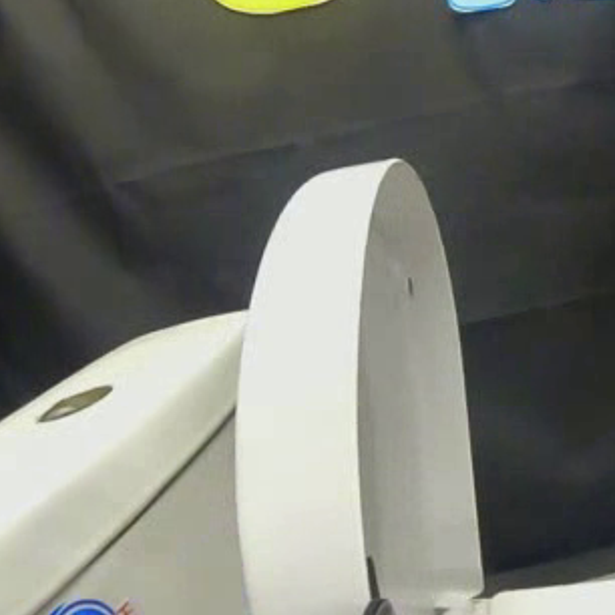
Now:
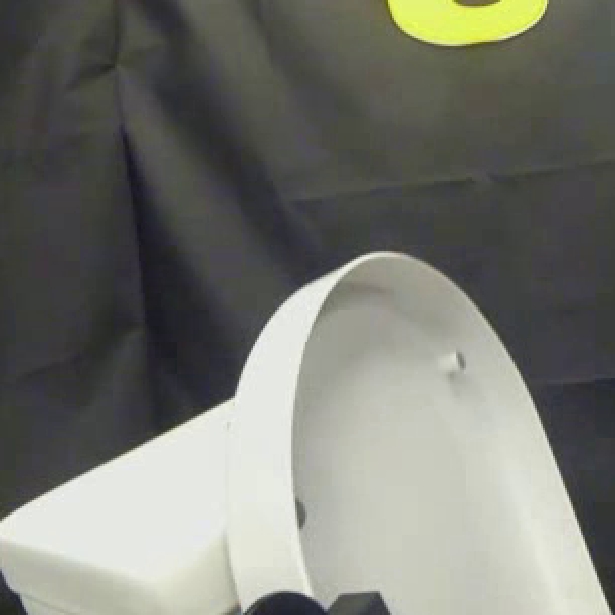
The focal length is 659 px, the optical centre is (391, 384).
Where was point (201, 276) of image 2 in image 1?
[32, 270]
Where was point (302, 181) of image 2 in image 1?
[124, 163]
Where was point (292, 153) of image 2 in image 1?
[109, 135]
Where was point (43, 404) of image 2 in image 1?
out of view
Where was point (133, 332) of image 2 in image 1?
out of view
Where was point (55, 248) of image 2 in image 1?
out of view
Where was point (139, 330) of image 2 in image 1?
out of view
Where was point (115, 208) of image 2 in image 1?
out of view
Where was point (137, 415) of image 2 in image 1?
out of view
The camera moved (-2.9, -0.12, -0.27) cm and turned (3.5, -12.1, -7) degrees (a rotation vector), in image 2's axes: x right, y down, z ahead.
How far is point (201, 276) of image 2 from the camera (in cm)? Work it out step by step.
Match in image 1: (32, 270)
Lens distortion: too large to triangulate
Depth ≈ 103.8 cm
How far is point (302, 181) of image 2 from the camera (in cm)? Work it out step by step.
Match in image 1: (124, 163)
Lens distortion: too large to triangulate
Depth ≈ 103.0 cm
